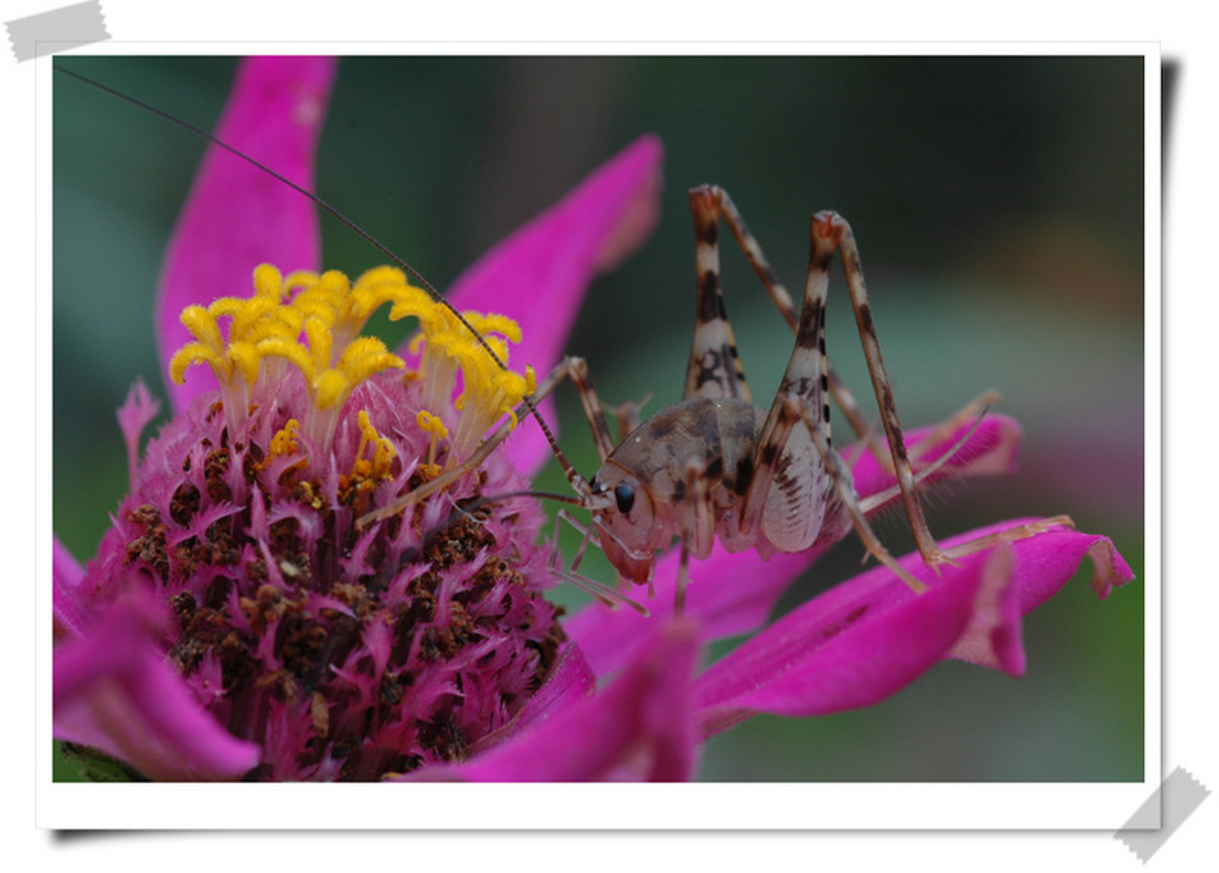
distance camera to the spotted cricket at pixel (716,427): 3.0 in.
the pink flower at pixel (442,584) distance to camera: 2.7 in.
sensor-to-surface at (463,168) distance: 3.7 in.
